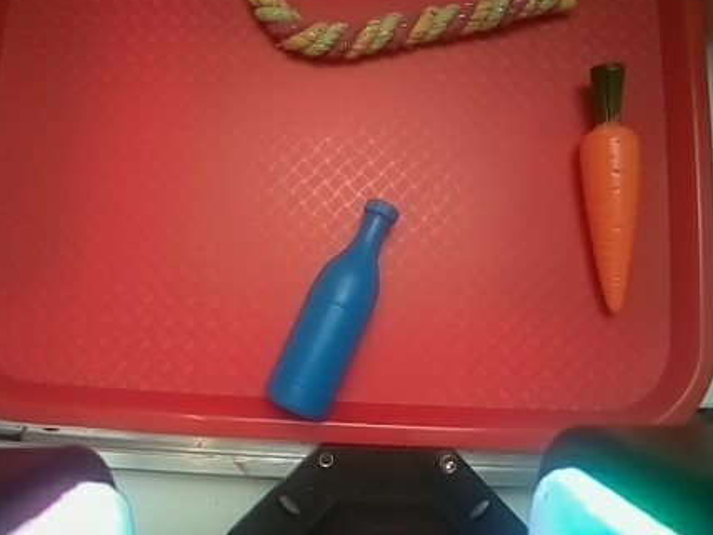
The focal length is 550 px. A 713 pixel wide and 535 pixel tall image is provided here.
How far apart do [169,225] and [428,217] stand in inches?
5.48

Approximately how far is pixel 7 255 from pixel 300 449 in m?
0.19

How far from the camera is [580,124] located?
1.004ft

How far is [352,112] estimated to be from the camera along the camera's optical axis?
0.30m

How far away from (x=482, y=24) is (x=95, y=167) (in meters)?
0.23

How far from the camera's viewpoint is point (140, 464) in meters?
0.27

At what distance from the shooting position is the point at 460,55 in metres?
0.31

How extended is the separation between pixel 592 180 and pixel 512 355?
99 millimetres

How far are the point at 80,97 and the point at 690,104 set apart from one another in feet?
1.09

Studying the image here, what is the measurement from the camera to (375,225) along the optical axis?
0.904 feet

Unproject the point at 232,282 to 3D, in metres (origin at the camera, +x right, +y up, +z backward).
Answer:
(-0.065, -0.008, -0.288)

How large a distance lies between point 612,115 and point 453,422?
0.18m

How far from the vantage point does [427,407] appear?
287 mm

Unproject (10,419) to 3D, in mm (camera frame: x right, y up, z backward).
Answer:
(-179, -79, -266)

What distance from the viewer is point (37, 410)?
265mm

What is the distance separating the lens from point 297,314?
0.29m

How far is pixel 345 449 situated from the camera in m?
0.27

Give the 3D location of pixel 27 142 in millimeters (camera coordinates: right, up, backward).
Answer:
(-183, 70, -289)
